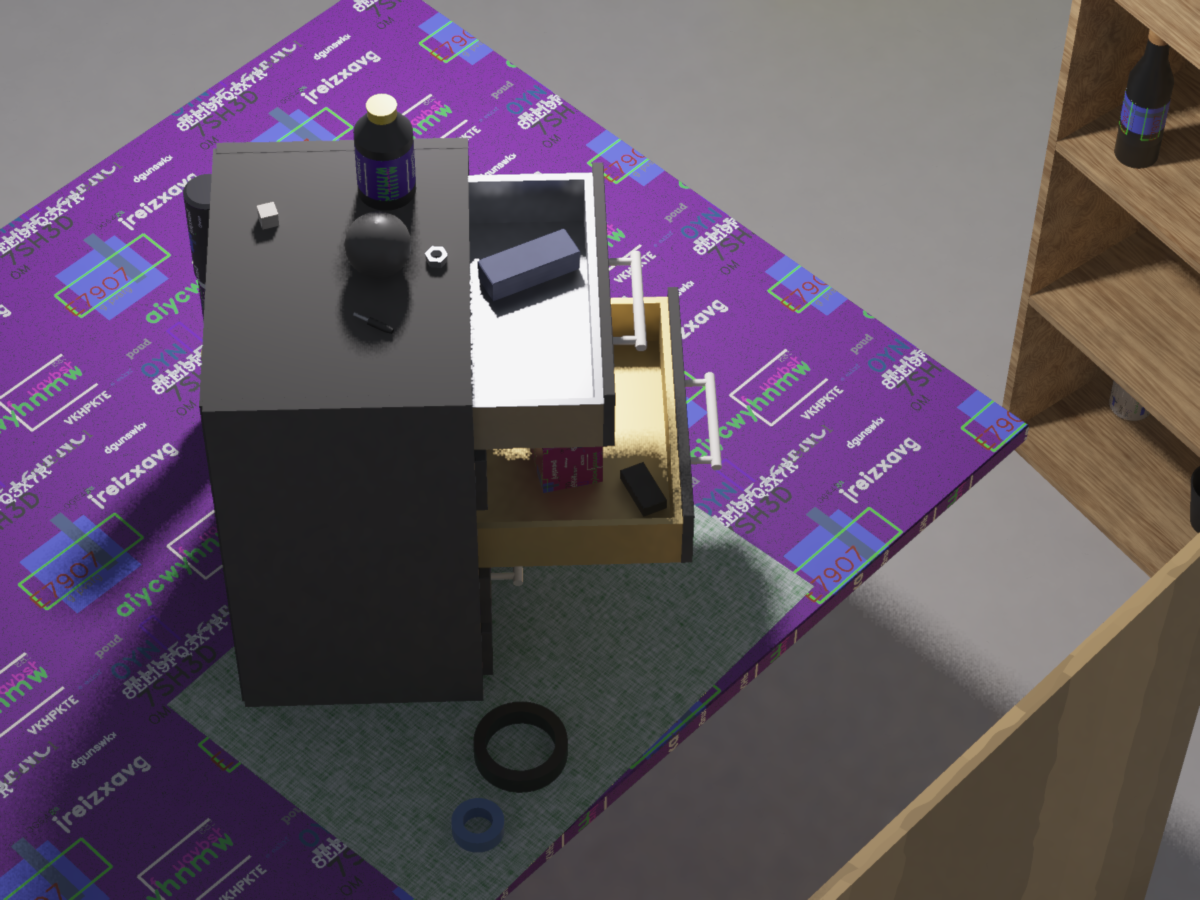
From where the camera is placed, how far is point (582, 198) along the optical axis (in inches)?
129.00

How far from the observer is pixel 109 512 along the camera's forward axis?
3580 mm

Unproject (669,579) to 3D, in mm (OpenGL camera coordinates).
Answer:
(79, -147, -3527)

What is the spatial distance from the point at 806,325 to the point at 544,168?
0.413 metres

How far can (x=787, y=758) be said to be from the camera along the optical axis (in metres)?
4.349

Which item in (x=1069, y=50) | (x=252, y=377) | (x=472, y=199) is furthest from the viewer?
(x=1069, y=50)

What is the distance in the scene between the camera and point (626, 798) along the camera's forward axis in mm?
4306

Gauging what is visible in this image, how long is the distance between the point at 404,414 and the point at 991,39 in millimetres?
2471

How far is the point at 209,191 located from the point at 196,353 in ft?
1.336

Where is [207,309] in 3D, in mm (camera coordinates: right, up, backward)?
(-391, 140, -3094)

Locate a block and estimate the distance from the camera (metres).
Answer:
(268, 215), 3.150 metres

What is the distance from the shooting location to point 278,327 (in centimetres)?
308.0

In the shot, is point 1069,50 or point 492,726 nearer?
point 492,726

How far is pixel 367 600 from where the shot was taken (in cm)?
326.6

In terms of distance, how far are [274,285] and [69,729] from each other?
23.75 inches

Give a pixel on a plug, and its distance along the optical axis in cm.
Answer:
(375, 323), 307.4 cm

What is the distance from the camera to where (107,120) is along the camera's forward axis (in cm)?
511.4

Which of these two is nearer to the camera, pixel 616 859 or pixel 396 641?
pixel 396 641

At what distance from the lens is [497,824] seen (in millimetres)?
3301
